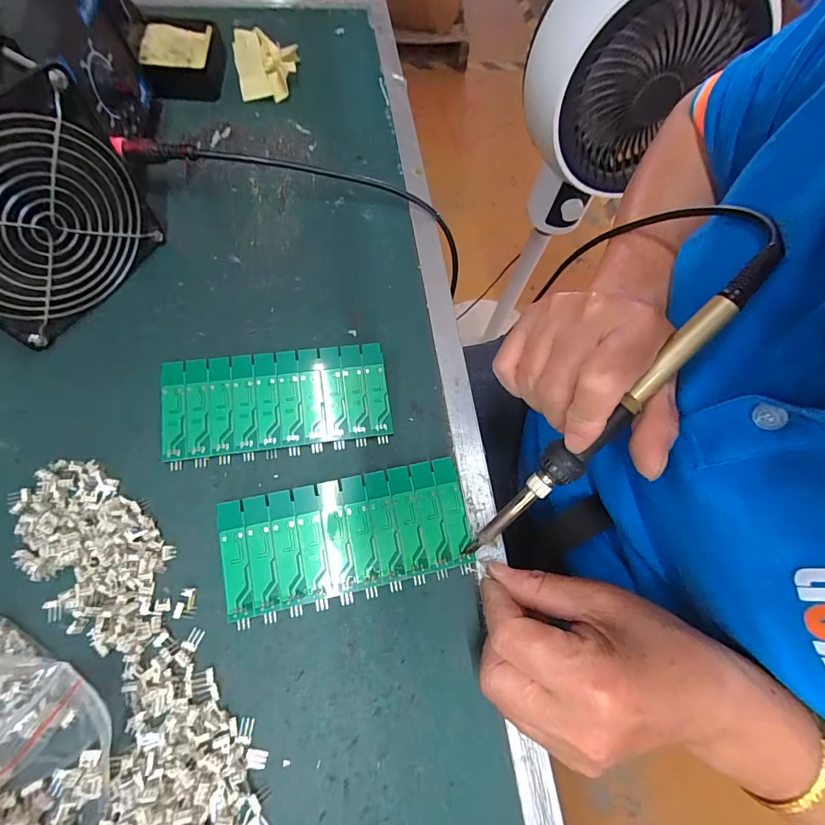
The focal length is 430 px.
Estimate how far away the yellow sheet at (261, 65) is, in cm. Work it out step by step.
Endpoints: (256, 26), (256, 101)
True span ≈ 6.8 cm
Span in pixels = 101 − 26 = 75 px
Distance = focal length × true span / span in pixels = 430 × 6.8 / 75 = 39.0 cm
